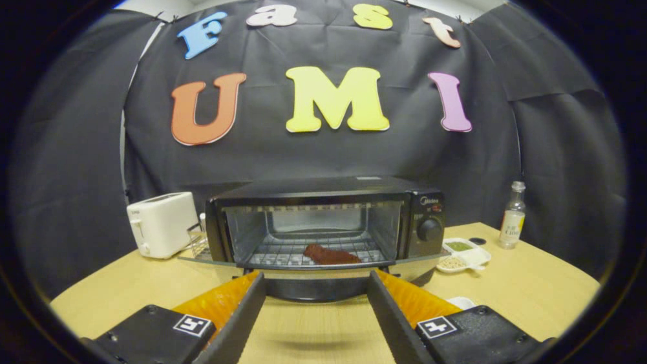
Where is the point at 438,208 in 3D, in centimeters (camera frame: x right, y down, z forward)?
(16.0, 4.0, 25.5)

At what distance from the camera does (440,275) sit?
0.326m

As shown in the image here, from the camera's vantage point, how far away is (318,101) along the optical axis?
0.671m

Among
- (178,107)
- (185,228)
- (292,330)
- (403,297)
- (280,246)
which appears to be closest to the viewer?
(403,297)

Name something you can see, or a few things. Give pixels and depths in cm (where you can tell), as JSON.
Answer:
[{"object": "toaster oven", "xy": [325, 229], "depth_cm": 49.4}, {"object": "food", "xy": [331, 255]}, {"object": "dropped door", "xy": [316, 275]}]

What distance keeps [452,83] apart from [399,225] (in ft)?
2.758

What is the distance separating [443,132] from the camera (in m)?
0.680

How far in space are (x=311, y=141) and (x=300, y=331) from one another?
1.976 feet

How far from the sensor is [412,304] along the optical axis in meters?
0.086

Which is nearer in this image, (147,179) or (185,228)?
(185,228)

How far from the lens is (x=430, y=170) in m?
0.688

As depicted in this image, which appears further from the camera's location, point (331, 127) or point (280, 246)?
point (331, 127)

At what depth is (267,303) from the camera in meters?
0.273

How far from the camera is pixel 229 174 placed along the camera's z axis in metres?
0.652

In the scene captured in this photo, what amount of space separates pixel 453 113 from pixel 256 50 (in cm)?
83.9

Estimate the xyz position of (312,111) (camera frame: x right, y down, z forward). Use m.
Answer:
(-0.036, -0.275, 0.670)

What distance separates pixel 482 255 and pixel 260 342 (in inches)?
18.98

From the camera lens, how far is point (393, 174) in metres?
0.680
